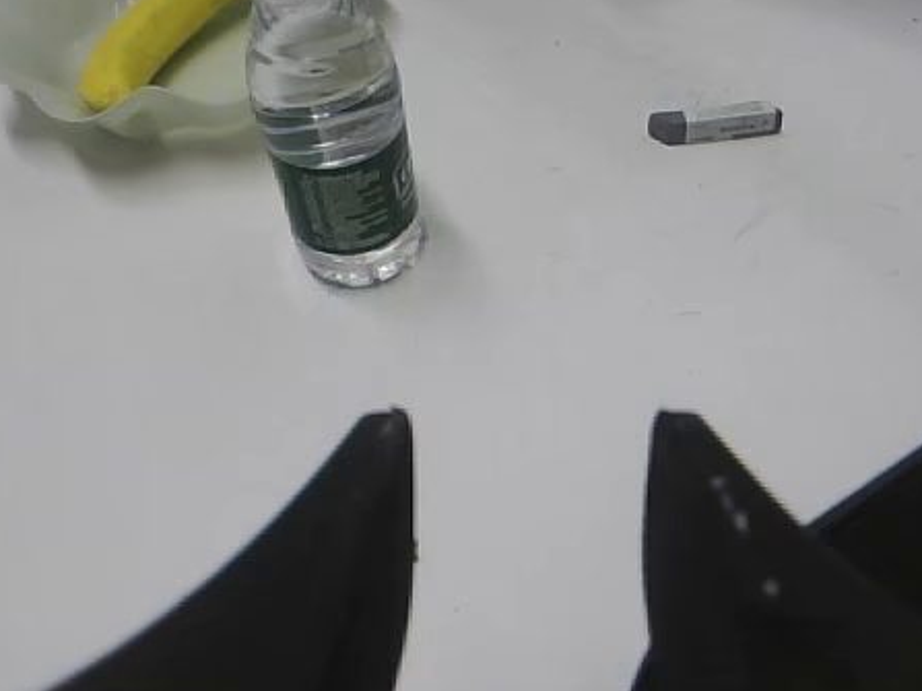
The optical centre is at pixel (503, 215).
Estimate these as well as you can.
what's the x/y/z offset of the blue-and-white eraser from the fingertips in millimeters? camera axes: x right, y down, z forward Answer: (115, -80, 379)
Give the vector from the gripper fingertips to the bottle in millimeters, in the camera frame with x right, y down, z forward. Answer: (-69, -85, 249)
